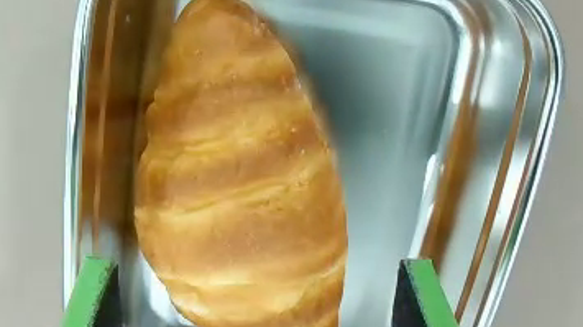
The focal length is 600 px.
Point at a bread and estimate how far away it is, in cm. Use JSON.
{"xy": [238, 189], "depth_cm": 17.2}
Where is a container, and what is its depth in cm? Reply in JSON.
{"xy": [431, 55], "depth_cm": 19.5}
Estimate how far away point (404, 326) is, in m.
0.120
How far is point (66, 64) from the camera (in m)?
0.208
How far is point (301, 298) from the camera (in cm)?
18.0
